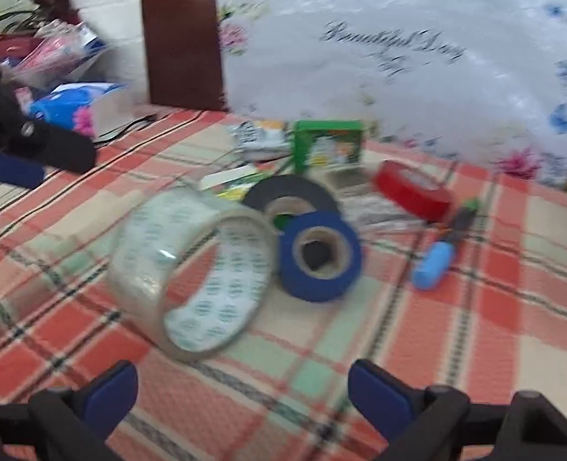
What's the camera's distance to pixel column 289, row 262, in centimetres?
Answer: 24.9
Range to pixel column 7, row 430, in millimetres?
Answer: 67
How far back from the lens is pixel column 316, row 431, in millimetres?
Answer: 175
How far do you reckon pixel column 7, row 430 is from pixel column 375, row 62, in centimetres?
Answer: 48.2
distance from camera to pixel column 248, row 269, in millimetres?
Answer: 249
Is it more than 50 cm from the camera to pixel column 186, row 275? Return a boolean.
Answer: False
